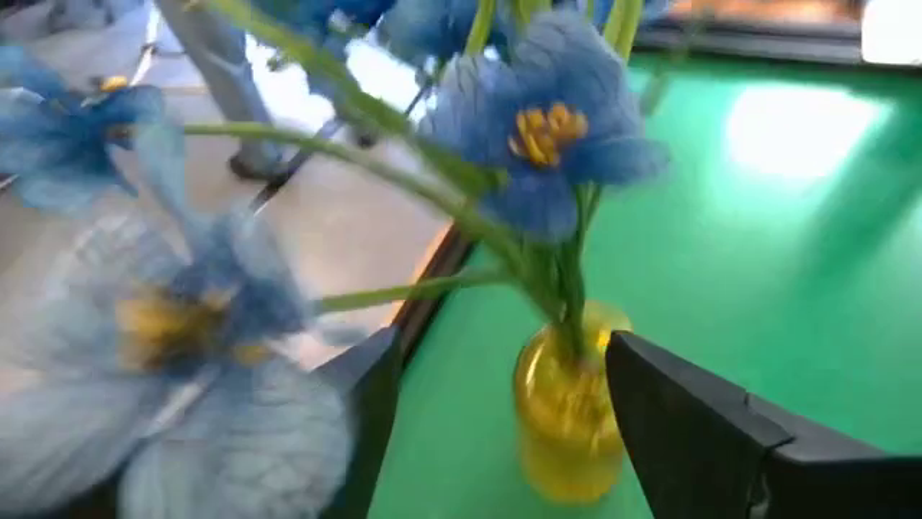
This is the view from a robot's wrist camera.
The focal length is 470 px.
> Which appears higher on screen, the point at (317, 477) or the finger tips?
The finger tips
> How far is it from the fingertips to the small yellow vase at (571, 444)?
Approximately 11.6cm
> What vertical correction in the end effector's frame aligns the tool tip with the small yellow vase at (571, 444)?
8.7cm down
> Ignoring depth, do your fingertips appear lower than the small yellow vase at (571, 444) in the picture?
No
